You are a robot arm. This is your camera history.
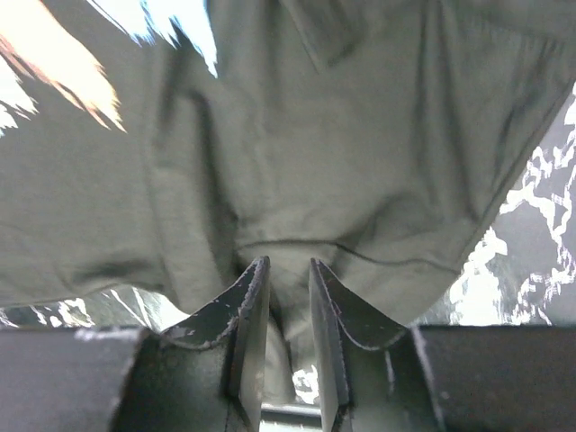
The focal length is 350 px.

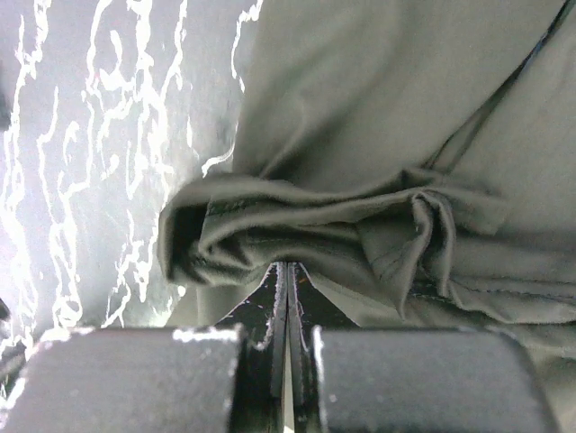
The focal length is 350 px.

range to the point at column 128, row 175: 216 millimeters
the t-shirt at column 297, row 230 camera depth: 164 millimeters
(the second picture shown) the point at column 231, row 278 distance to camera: 171 millimeters
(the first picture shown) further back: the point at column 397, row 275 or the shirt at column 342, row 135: the point at column 397, row 275
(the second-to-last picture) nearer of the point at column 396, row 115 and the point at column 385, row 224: the point at column 396, row 115
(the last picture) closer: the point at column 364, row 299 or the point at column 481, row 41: the point at column 481, row 41
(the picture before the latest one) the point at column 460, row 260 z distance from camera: 224 millimeters
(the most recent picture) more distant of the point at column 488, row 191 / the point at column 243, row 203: the point at column 243, row 203
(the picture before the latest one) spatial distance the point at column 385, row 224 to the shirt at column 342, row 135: 63 millimeters
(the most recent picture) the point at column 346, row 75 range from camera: 152 millimeters
